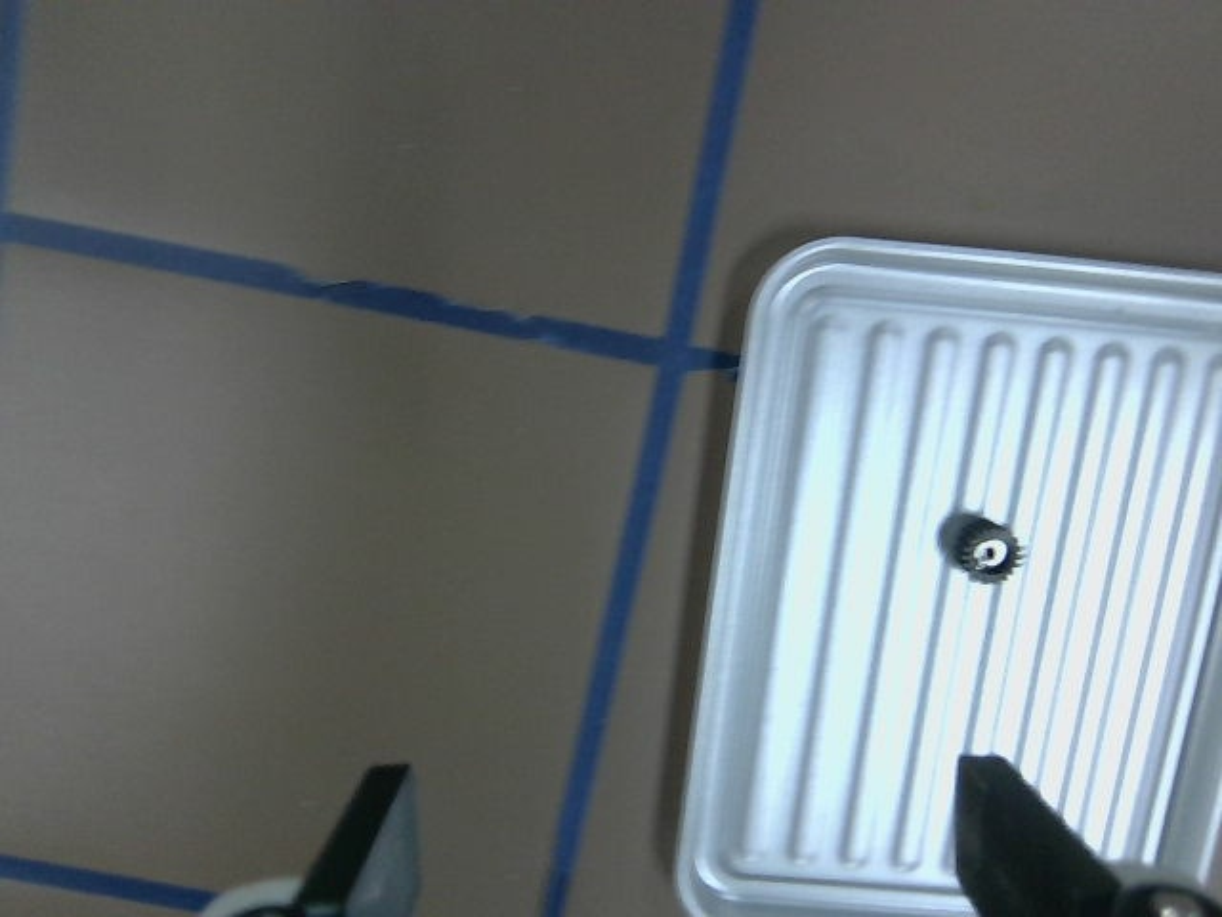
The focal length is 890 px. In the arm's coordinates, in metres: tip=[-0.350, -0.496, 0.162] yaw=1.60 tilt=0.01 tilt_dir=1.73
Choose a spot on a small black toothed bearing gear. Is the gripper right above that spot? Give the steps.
Small black toothed bearing gear: pixel (986, 549)
Going straight down, the gripper lands at: (645, 568)
Error right in the image ≈ 0.120 m
Error up in the image ≈ 0.006 m
Image right, in the arm's axes = (cos(yaw), sin(yaw)) = (cos(1.60), sin(1.60)) = (-0.029, 1.000)
Image up, in the arm's axes = (-sin(yaw), cos(yaw)) = (-1.000, -0.029)
Move = error right × image right + error up × image up = 0.120 × (-0.029, 1.000) + 0.006 × (-1.000, -0.029) = (-0.009, 0.120) m
Target = tip + move = (-0.350, -0.496) + (-0.009, 0.120) = (-0.359, -0.376) m
Distance to move = √((-0.009)² + 0.120²) = 0.120 m
Lined up (within 0.02 m)? 0.120 ≥ 0.02, so no
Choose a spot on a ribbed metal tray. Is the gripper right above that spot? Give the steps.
Ribbed metal tray: pixel (927, 383)
Going straight down, the gripper lands at: (645, 568)
Error right in the image ≈ 0.100 m
Error up in the image ≈ 0.065 m
Image right, in the arm's axes = (cos(yaw), sin(yaw)) = (cos(1.60), sin(1.60)) = (-0.029, 1.000)
Image up, in the arm's axes = (-sin(yaw), cos(yaw)) = (-1.000, -0.029)
Move = error right × image right + error up × image up = 0.100 × (-0.029, 1.000) + 0.065 × (-1.000, -0.029) = (-0.068, 0.098) m
Target = tip + move = (-0.350, -0.496) + (-0.068, 0.098) = (-0.418, -0.398) m
Distance to move = √((-0.068)² + 0.098²) = 0.119 m
Lined up (within 0.02 m)? 0.119 ≥ 0.02, so no
